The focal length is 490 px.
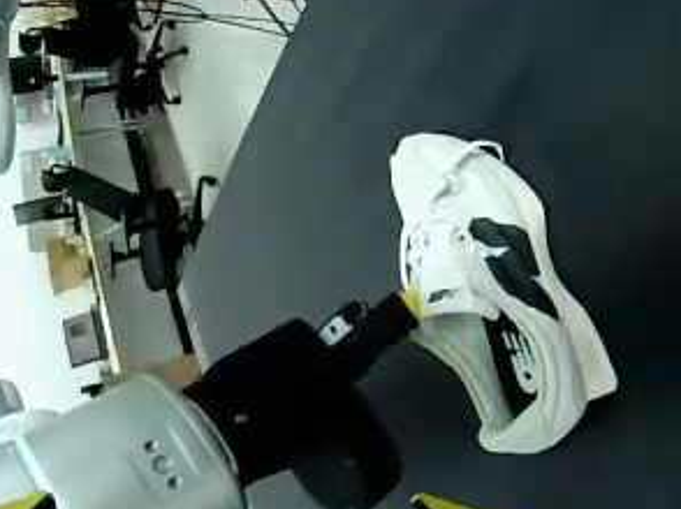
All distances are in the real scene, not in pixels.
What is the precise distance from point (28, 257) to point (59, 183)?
1.193m

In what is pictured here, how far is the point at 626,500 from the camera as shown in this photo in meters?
0.320

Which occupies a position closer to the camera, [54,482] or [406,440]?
[54,482]

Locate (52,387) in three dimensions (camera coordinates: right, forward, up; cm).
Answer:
(-194.4, 281.9, -88.6)

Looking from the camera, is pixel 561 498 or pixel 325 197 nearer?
pixel 561 498

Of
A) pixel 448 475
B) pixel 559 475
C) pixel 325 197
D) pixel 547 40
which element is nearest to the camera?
pixel 547 40

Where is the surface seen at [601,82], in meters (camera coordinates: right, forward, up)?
(0.205, 0.322, 0.135)

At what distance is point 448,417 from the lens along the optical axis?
0.496m

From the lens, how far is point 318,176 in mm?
645

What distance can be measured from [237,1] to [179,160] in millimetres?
1462

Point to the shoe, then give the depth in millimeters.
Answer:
(499, 297), 338 millimeters

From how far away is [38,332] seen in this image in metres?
2.948

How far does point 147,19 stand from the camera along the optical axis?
3520mm

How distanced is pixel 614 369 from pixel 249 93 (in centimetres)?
235.1

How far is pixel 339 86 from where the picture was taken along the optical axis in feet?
1.902

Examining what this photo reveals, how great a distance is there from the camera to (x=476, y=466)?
0.463 m

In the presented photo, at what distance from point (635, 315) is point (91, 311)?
333.6 cm

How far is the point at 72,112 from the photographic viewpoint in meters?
3.452
